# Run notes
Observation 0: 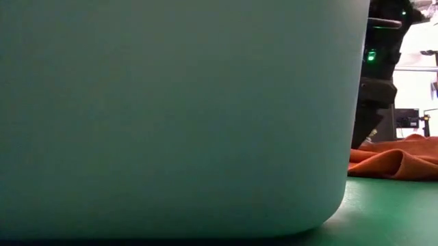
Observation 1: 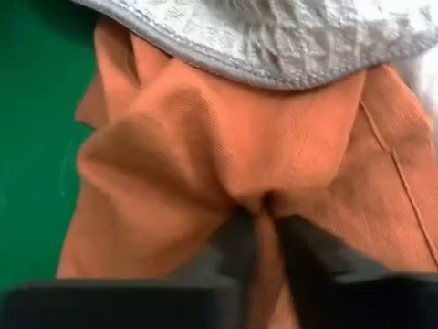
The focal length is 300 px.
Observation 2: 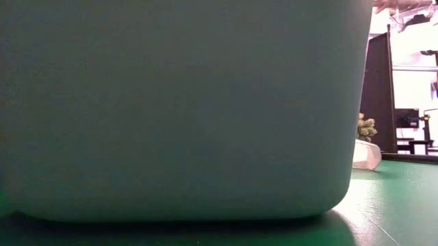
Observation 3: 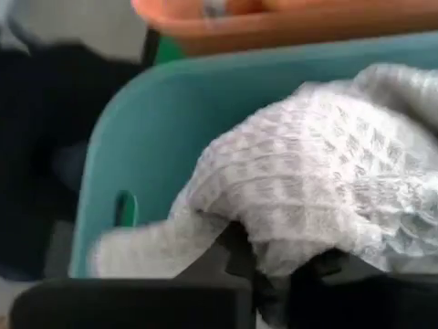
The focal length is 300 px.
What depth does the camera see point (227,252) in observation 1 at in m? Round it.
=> 0.07 m
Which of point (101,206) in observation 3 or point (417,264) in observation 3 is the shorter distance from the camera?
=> point (417,264) in observation 3
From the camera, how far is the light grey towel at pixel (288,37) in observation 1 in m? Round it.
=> 0.09 m
